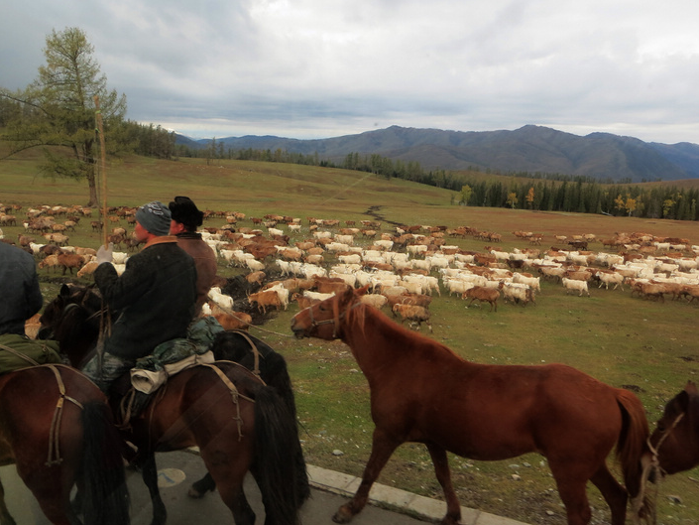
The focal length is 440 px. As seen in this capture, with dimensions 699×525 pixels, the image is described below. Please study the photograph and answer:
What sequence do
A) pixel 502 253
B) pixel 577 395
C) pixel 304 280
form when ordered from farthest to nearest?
pixel 502 253, pixel 304 280, pixel 577 395

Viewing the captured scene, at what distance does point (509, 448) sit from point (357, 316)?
1.72m

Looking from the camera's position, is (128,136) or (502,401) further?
(128,136)

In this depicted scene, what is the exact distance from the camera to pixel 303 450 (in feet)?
18.3

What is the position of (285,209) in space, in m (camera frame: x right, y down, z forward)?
(-6.44, -5.27, 43.88)

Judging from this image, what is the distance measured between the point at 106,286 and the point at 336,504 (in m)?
2.96

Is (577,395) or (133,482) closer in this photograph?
(577,395)

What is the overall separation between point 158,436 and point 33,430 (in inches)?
34.4

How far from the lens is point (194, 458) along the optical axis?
16.8ft

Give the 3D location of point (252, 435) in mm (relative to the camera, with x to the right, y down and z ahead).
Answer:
(-739, 1312, 3395)

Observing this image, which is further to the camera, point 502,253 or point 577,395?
point 502,253

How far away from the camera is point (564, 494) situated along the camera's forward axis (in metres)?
3.54

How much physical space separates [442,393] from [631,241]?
124 ft

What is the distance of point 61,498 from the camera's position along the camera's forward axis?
3425mm

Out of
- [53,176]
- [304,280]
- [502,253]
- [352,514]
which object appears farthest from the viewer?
[53,176]

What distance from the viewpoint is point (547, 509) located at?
15.0 ft

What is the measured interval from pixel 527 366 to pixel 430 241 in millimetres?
25967

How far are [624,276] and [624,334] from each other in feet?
32.0

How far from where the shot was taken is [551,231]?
42090 millimetres

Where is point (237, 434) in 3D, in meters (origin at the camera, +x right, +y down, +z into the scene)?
(-0.84, 1.29, 3.35)

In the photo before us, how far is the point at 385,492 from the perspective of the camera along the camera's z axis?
14.9 feet

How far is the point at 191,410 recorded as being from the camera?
3.50 meters

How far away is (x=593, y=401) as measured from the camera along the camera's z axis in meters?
3.45
